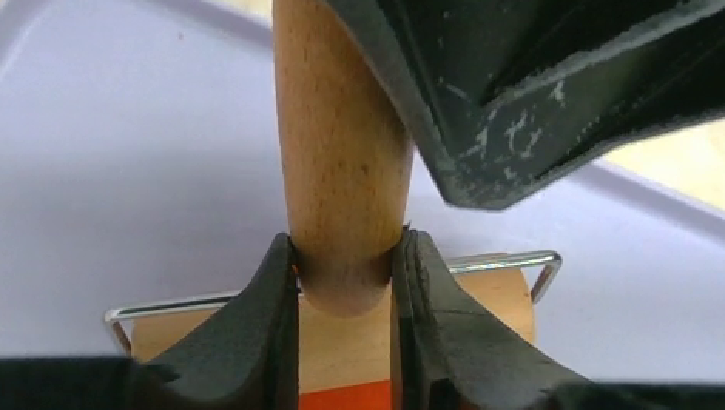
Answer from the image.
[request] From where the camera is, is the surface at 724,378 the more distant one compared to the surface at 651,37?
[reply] yes
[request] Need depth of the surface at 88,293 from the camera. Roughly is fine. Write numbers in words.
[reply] two hundred twenty-three millimetres
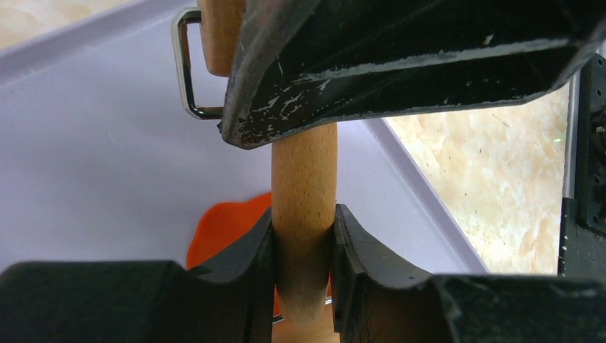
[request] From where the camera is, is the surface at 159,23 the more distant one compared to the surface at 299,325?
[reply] yes
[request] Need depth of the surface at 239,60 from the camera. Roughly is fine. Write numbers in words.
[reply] sixty-one millimetres
